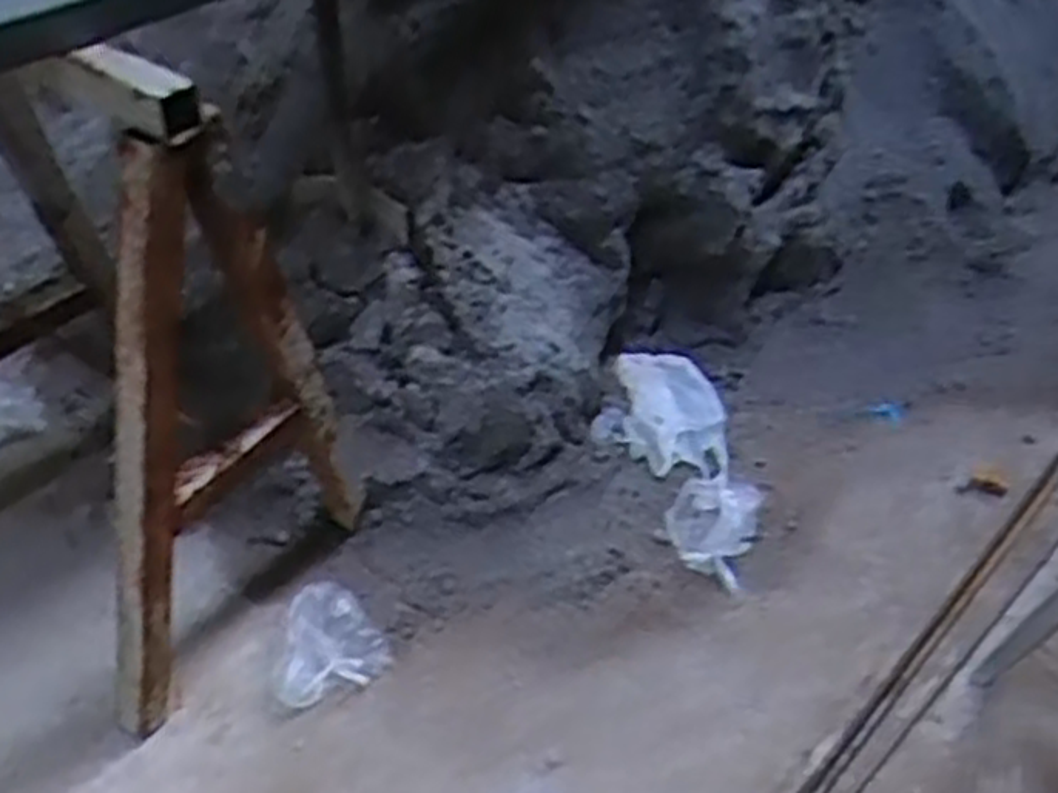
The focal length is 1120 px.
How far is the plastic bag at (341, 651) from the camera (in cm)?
162.4
